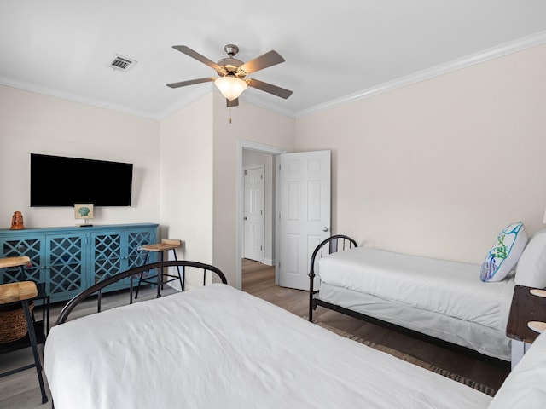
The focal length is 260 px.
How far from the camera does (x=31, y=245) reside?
305cm

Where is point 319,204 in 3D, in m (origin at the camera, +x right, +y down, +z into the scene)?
(0.68, 0.01, 3.85)

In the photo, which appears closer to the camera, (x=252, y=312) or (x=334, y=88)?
(x=252, y=312)

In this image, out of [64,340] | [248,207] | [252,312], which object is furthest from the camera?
[248,207]

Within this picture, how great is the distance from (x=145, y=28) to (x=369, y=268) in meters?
2.91

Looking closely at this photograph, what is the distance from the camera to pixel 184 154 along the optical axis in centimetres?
384

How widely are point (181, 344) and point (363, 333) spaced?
2.11m

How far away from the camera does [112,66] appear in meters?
2.85

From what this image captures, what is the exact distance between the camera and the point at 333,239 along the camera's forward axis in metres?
3.33

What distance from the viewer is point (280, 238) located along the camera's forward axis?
420cm

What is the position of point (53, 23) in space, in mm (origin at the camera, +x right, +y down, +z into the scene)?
(-1830, -1510, 2191)

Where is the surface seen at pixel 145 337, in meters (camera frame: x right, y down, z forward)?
(-0.57, 0.60, 1.18)

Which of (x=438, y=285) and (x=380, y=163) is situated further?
(x=380, y=163)

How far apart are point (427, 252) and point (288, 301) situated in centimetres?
180

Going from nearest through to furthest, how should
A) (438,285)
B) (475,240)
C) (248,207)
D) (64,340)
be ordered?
(64,340) → (438,285) → (475,240) → (248,207)

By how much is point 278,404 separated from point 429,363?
197 centimetres

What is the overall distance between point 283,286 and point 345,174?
1965 mm

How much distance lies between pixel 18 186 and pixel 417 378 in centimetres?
443

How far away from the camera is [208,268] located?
1922 millimetres

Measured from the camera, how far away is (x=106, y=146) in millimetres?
3898

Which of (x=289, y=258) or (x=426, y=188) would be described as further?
(x=289, y=258)

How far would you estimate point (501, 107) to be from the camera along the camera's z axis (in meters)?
2.56

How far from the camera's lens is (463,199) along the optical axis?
9.07ft
